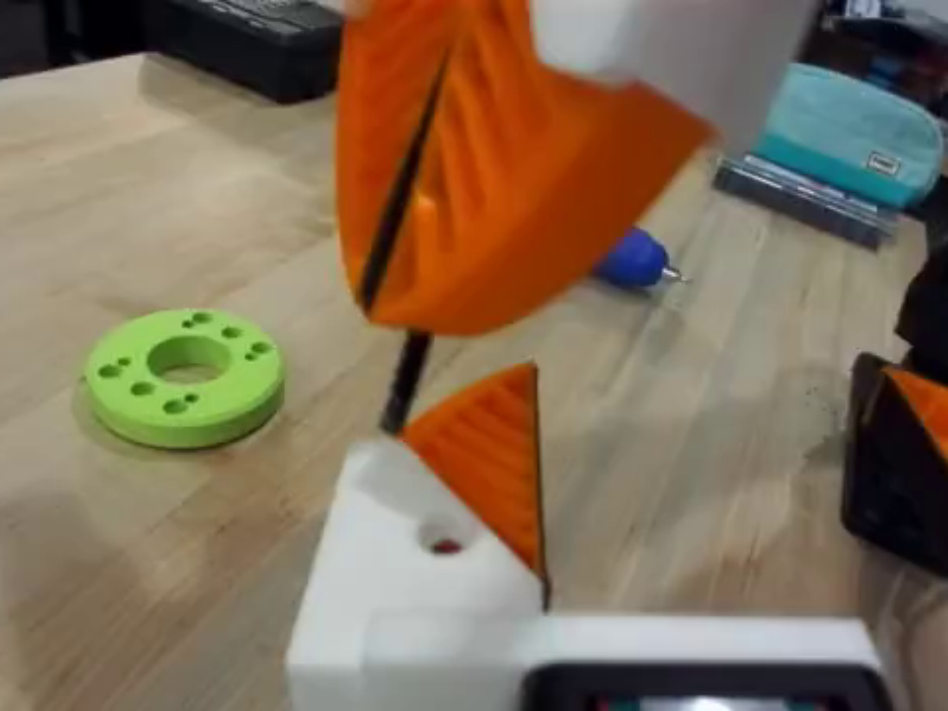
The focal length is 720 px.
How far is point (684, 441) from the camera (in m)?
0.437
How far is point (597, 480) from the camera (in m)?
0.393
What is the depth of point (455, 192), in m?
0.102
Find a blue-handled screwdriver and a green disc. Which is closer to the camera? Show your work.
Blue-handled screwdriver: at (634, 267), depth ≈ 53.8 cm
Green disc: at (182, 372), depth ≈ 37.4 cm
Depths: 37.4 < 53.8
Closer: green disc
